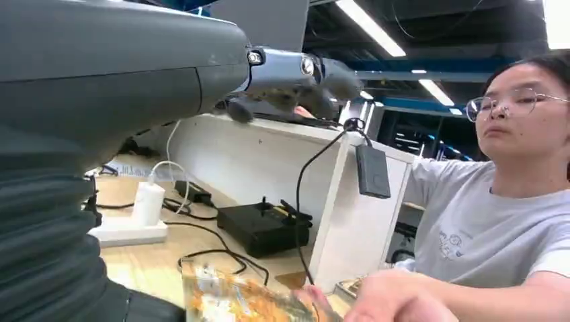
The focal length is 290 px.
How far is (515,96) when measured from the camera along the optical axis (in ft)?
1.53

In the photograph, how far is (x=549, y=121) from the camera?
445 mm

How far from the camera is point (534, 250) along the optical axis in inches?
17.48

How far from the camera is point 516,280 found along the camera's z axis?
454 millimetres

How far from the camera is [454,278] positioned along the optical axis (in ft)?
1.73

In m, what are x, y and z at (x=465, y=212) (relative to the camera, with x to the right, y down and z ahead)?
(0.342, 0.097, 0.558)

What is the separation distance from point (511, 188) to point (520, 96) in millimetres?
166

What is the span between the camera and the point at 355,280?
1.567ft

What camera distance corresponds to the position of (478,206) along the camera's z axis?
544 millimetres

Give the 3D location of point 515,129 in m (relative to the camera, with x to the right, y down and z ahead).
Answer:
(0.370, -0.054, 0.468)

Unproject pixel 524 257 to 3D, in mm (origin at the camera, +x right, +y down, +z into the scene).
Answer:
(372, 150, 451)

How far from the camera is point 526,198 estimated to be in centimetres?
49.1

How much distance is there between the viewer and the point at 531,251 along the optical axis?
0.45m
